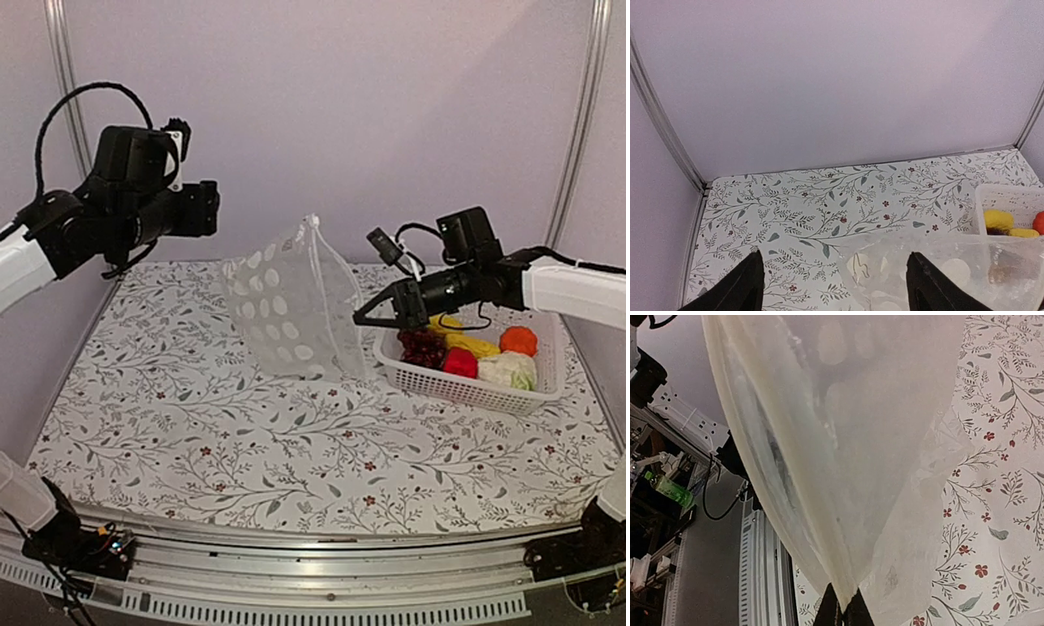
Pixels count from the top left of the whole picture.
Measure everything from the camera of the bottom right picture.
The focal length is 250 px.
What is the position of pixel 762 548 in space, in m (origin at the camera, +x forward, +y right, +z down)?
(0.489, -0.151, 0.160)

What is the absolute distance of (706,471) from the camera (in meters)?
0.940

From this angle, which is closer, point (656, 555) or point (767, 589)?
point (767, 589)

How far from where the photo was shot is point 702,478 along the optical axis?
0.924 m

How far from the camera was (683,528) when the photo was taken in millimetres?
796

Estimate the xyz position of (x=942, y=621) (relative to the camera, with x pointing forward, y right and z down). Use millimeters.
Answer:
(243, 122, 177)

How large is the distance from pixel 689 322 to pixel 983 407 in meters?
0.711

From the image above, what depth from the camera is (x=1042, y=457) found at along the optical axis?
0.860 feet

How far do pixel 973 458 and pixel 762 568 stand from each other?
422 millimetres

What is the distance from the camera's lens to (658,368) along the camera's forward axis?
399 mm

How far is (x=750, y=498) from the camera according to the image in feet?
2.030

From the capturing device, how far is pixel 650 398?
397mm

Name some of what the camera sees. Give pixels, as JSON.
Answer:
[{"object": "bag", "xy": [846, 433]}, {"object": "zipper", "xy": [768, 471]}]

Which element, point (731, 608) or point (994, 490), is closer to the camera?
point (994, 490)

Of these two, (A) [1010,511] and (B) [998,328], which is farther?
(B) [998,328]

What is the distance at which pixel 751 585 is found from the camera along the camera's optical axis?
45.0 cm

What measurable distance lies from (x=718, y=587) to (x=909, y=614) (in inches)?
17.63

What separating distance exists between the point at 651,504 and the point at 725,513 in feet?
11.107
